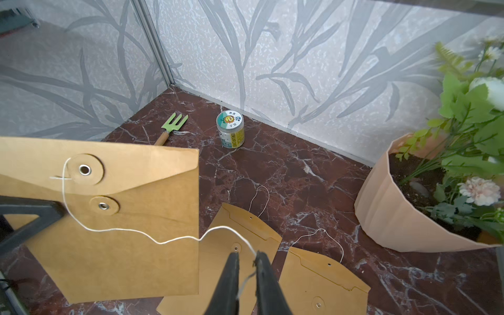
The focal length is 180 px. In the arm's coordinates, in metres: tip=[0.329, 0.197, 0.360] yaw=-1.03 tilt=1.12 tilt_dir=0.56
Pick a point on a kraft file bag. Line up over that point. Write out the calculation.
Kraft file bag: pixel (122, 235)
Where the gripper would land: (255, 292)
Error right in the image ~ -0.136 m
Error up in the image ~ 0.036 m
Image right, in the arm's axes = (cos(yaw), sin(yaw)) = (cos(-1.03), sin(-1.03)) = (0.515, -0.857)
Image up, in the arm's axes = (-sin(yaw), cos(yaw)) = (0.857, 0.515)
Move = error right * image right + error up * image up = -0.136 * (0.515, -0.857) + 0.036 * (0.857, 0.515) = (-0.039, 0.135) m
Target = tip + move = (0.329, 0.197) + (-0.039, 0.135) = (0.290, 0.332) m
Length of the move = sqrt((-0.039)**2 + 0.135**2) = 0.141 m
Lined up before moving (within 0.02 m)? 0.141 >= 0.02, so no
